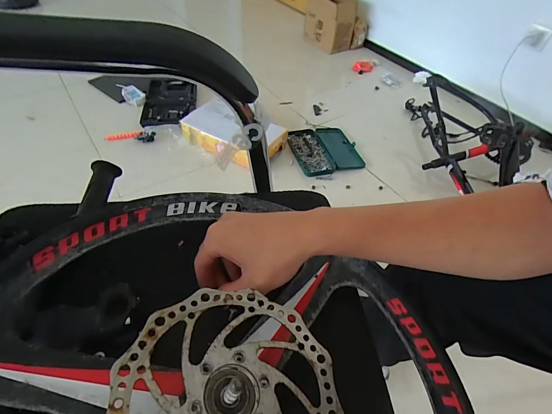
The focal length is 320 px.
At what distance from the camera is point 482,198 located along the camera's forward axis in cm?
28.7

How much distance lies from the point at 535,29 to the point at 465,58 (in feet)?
0.844

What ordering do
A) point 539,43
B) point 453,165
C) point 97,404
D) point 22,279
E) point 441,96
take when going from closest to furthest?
point 97,404, point 22,279, point 453,165, point 539,43, point 441,96

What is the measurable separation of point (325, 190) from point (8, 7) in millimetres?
2090

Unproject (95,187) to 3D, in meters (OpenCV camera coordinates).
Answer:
(-0.225, -0.024, 0.403)

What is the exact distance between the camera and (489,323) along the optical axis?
12.89 inches

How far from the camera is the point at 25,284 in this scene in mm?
262

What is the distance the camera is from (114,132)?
1.241m

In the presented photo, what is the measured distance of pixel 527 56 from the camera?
4.290 feet

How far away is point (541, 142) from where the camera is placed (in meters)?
1.309

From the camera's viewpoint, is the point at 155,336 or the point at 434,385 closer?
the point at 155,336

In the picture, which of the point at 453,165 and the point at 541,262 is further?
the point at 453,165

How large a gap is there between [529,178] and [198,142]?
1100 mm

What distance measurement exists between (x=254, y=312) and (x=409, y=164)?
1228 mm

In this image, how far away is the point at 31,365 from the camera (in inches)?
8.93

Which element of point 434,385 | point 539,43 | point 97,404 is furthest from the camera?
point 539,43

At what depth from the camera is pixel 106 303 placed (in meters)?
0.293

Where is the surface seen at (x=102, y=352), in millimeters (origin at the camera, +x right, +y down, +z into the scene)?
(-159, 134, 298)

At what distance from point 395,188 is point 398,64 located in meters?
0.888

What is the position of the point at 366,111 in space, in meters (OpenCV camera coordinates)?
(0.412, -0.435, 1.477)

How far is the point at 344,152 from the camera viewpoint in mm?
1228

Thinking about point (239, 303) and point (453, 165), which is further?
point (453, 165)

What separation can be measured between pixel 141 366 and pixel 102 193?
0.870 feet
